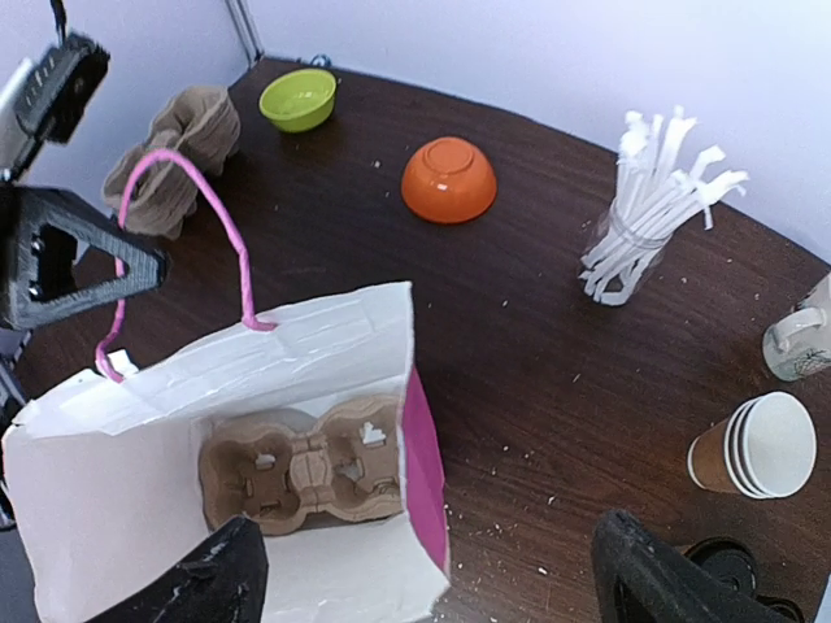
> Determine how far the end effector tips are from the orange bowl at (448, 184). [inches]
17.0 inches
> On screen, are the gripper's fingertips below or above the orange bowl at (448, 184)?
below
